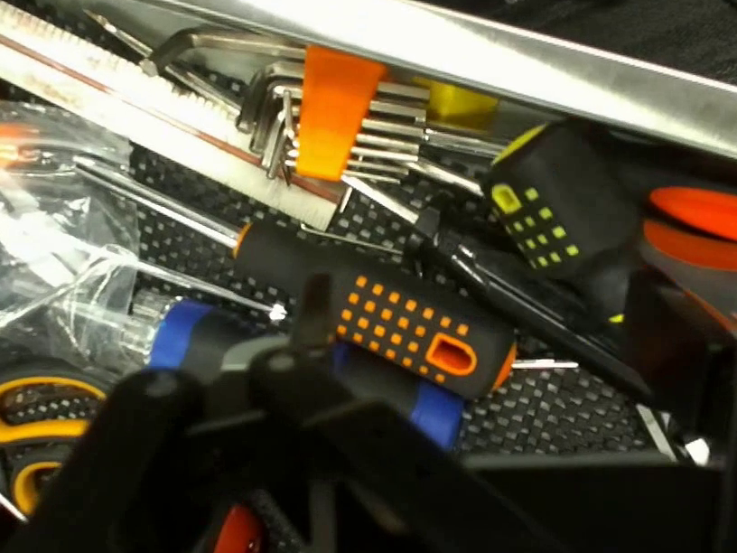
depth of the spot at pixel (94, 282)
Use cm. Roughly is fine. 28
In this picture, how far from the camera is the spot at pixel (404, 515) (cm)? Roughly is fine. 7
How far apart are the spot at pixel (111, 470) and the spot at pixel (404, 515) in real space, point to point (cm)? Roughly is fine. 4
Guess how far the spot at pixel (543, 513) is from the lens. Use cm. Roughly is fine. 8
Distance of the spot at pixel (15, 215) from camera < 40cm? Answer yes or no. Yes.
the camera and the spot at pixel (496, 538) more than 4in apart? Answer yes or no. No.
